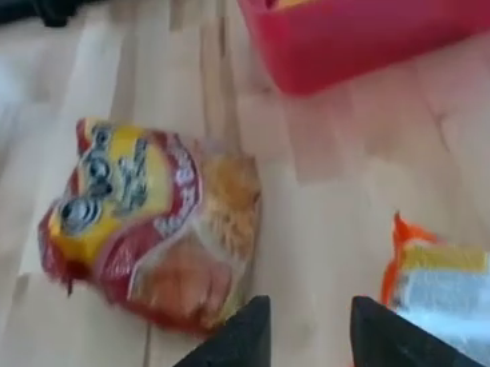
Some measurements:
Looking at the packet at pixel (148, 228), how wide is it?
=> Probably around 9.6 cm.
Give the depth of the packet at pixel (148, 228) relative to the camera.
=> It's 20.2 cm away.
